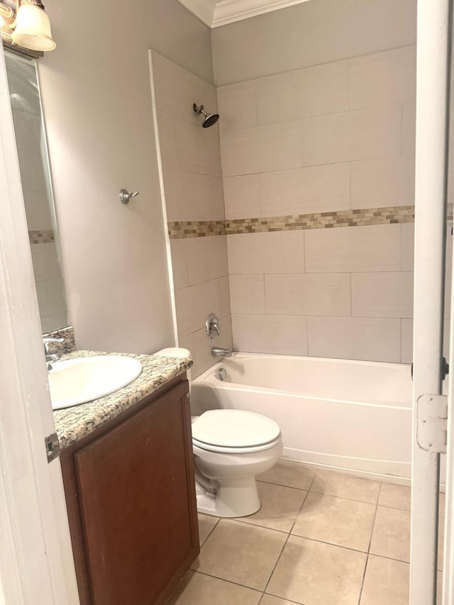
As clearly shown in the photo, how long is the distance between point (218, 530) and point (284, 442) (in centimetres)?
70

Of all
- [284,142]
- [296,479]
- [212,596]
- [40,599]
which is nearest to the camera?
[40,599]

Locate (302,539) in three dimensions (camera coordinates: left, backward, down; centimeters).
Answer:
(-33, -197, 104)

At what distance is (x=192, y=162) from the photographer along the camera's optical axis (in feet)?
8.97

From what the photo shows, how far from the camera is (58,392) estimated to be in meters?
1.55

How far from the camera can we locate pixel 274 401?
2.57 metres

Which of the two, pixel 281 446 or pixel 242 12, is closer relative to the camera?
pixel 281 446

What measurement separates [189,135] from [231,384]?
60.3 inches

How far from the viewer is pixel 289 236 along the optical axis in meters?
2.99

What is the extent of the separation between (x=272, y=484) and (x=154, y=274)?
129 cm

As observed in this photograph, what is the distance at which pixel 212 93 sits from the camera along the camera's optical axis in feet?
9.79

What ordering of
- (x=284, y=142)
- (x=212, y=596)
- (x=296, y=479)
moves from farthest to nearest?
(x=284, y=142) > (x=296, y=479) > (x=212, y=596)

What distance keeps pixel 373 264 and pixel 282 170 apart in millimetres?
852

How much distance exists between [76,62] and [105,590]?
1924 millimetres

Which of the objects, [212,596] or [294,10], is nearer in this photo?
[212,596]

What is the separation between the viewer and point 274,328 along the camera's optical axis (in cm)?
315

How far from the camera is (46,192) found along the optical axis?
173 cm

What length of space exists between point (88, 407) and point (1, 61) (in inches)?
33.7

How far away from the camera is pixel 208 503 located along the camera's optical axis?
7.29 feet

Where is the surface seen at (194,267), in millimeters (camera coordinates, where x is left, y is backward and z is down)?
(204, -2752, -219)

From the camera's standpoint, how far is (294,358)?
3.07 m

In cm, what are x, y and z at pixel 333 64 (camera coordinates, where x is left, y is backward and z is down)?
(-64, -270, -144)

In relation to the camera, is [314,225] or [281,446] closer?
[281,446]
